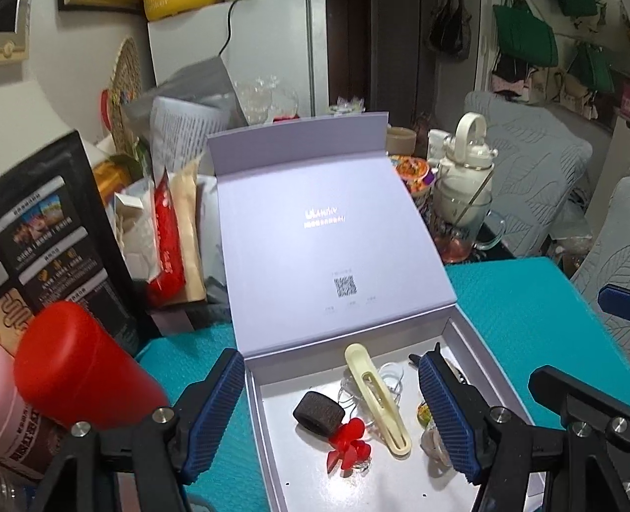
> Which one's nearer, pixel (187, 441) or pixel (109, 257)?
Pixel (187, 441).
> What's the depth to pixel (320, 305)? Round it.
~11 inches.
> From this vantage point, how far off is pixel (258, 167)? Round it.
~14 inches.
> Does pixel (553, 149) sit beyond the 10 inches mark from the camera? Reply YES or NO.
YES.
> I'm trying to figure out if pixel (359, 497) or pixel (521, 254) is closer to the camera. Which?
Pixel (359, 497).
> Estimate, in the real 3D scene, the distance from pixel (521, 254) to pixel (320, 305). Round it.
~22 inches.
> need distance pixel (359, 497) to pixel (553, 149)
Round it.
~30 inches.
